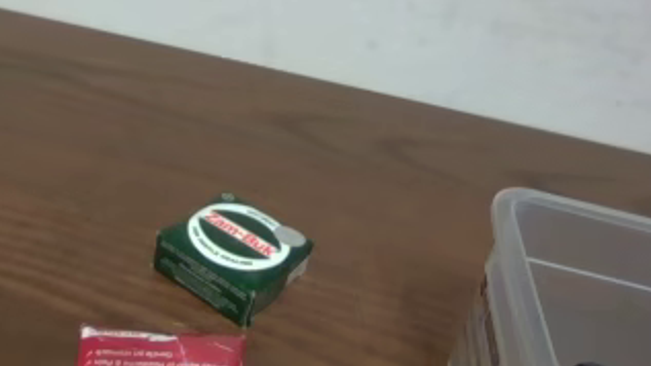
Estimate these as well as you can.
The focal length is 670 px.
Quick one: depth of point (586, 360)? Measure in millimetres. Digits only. 351
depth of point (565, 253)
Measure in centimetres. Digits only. 32.2
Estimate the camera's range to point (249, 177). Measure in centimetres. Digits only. 45.8
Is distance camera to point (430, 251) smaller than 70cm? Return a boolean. True
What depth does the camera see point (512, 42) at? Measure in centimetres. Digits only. 59.7
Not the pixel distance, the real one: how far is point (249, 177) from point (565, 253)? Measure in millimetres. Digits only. 213
